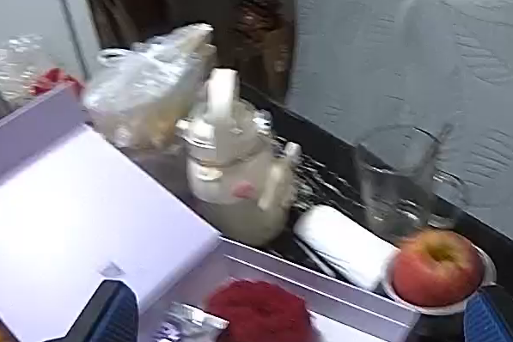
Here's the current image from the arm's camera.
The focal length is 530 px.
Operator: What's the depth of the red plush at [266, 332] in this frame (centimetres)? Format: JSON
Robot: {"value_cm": 42.4}
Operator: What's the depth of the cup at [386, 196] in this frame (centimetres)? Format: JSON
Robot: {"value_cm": 51.2}
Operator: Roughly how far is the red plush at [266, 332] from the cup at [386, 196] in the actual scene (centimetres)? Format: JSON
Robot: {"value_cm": 17.9}
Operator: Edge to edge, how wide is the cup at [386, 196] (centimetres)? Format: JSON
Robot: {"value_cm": 7.3}
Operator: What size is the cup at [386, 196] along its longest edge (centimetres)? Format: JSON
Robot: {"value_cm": 11.9}
